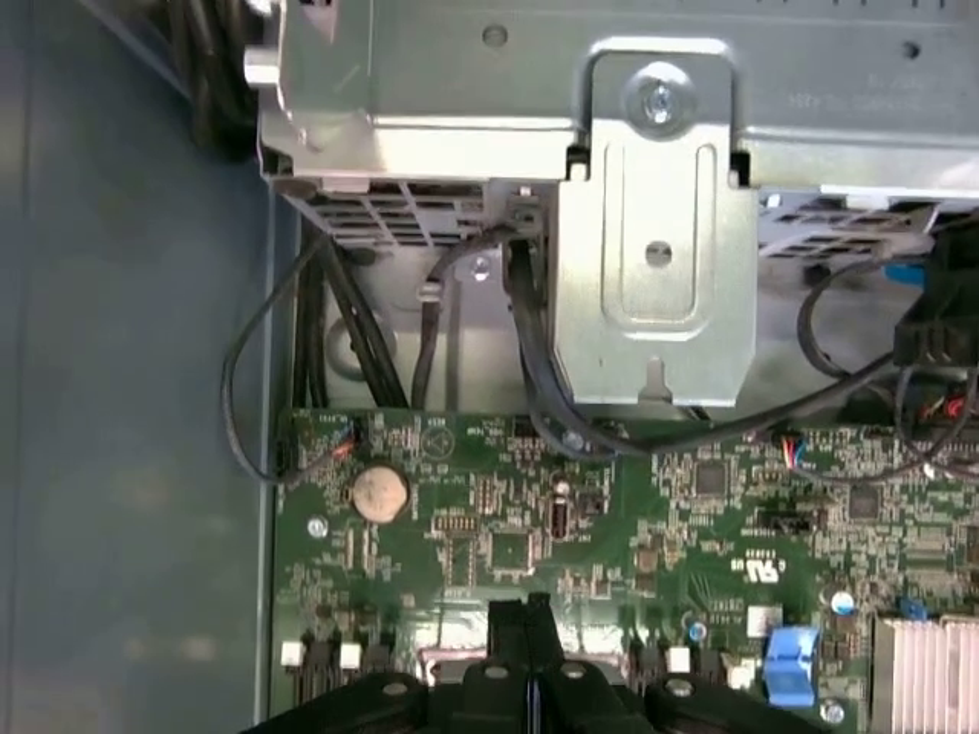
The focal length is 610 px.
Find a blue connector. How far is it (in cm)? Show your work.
Location: (787, 672)
Edge pixels: (764, 666), (813, 667)
Span in the image = √((813 - 764)² + (667 - 666)²) = 49 px
Actual span ≈ 1.9 cm
Distance = focal length × actual span / span in the image = 610 × 1.9 / 49 = 23.7 cm
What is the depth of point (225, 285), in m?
0.185
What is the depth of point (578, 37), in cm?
14.5
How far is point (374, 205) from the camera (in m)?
0.177
